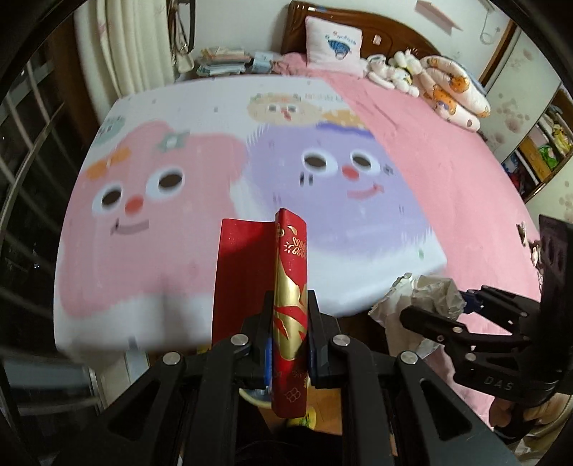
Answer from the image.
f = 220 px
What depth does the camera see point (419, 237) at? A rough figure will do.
Approximately 33 centimetres.
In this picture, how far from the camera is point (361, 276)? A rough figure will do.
Approximately 28 centimetres.
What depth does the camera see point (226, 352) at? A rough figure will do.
Approximately 7 centimetres.
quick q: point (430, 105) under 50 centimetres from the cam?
No.
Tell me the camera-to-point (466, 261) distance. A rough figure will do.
Approximately 52 centimetres.
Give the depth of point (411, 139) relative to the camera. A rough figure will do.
Approximately 75 centimetres.
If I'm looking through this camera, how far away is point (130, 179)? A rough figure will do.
Approximately 29 centimetres.
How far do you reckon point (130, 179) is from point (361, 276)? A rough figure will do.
Approximately 39 centimetres.
